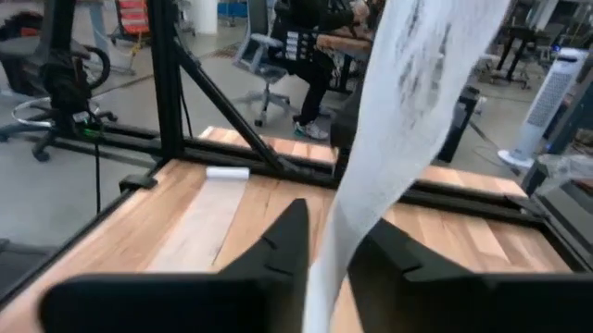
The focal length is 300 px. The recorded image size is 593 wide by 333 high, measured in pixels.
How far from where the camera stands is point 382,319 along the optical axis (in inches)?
2.92

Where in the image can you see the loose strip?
(326, 264)

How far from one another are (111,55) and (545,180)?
159.66 inches

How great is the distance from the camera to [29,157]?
1.711 meters

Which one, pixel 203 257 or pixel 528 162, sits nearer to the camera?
pixel 203 257

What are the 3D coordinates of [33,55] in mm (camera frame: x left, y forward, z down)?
(494, 561, -206)

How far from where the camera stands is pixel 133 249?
404 millimetres

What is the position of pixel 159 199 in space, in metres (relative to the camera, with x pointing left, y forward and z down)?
(0.227, 0.499, 0.059)

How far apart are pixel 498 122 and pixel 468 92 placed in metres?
1.414

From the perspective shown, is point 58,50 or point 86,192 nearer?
point 58,50

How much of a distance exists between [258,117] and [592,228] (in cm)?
229.9

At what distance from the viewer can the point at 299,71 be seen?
218.0 cm

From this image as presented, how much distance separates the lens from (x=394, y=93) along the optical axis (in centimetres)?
7.0

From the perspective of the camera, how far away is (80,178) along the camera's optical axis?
5.266 ft

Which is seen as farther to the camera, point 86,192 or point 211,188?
point 86,192

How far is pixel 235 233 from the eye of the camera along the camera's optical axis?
1.479 ft

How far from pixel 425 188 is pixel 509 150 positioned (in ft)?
8.552

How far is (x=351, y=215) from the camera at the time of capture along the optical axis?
7.9 cm
